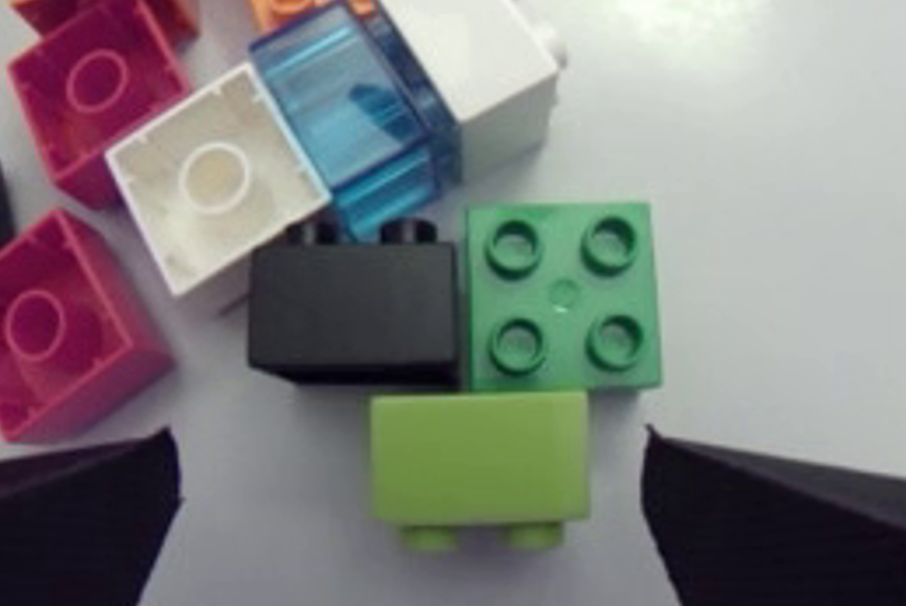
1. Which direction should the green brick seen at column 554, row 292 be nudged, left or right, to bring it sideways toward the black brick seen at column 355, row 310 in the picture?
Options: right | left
left
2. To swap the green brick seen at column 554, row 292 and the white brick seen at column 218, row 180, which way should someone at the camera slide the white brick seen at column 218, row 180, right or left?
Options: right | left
right
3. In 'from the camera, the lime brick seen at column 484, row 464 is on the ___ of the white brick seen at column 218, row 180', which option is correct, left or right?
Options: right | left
right
